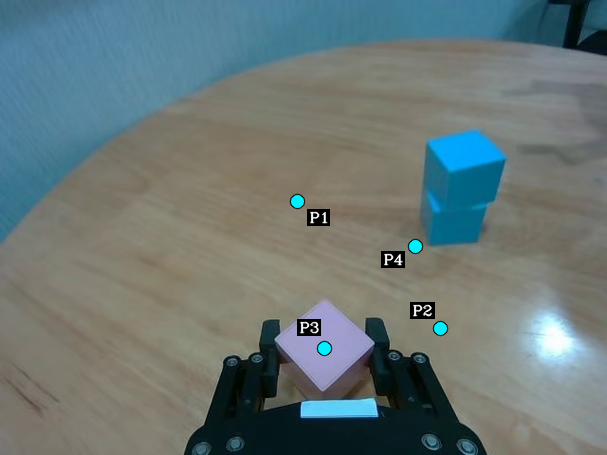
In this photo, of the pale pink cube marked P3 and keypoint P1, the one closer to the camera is the pale pink cube marked P3.
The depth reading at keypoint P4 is 23.3 cm.
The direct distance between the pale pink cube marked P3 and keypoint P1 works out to 14.7 cm.
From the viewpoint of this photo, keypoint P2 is 19.4 cm away.
